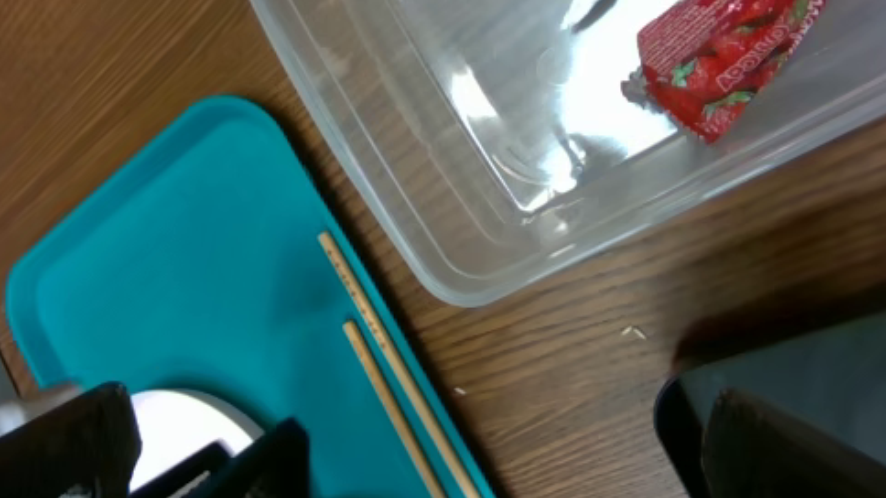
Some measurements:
Prompt: Do the gripper's fingertips sit within 9 centimeters of the red wrapper at 718,44, measured in a straight line?
Response: No.

Prompt: To get to the red wrapper at 718,44, which way along the depth axis does the wooden stick at 359,299 move, closer to the camera or farther from it?
Response: Closer.

Prompt: Compared with the wooden stick at 359,299, is the red wrapper at 718,44 on the right or the left in the picture?
Response: Right.

